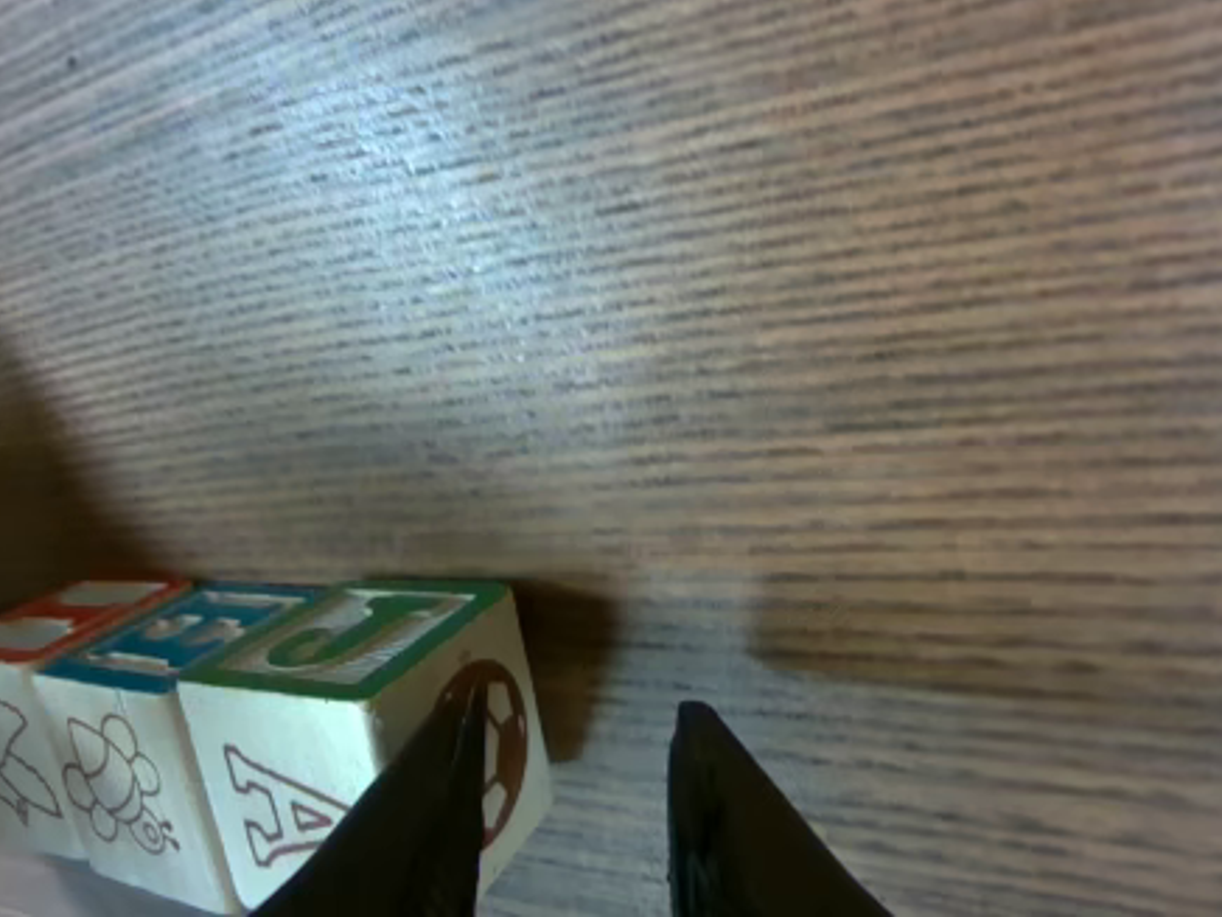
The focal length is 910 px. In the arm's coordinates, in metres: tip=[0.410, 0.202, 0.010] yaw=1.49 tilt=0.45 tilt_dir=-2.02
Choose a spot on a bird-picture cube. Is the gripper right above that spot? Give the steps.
Bird-picture cube: pixel (312, 696)
Going straight down, the gripper lands at: (641, 653)
Error right in the image ≈ -0.026 m
Error up in the image ≈ 0.004 m
Image right, in the arm's axes = (cos(yaw), sin(yaw)) = (cos(1.49), sin(1.49)) = (0.081, 0.997)
Image up, in the arm's axes = (-sin(yaw), cos(yaw)) = (-0.997, 0.081)
Move = error right * image right + error up * image up = -0.026 * (0.081, 0.997) + 0.004 * (-0.997, 0.081) = (-0.006, -0.026) m
New position = tip + move = (0.410, 0.202) + (-0.006, -0.026) = (0.404, 0.176) m
Distance to move = sqrt((-0.006)^2 + (-0.026)^2) = 0.027 m
Lined up (within 0.02 m)? 0.027 >= 0.02, so no
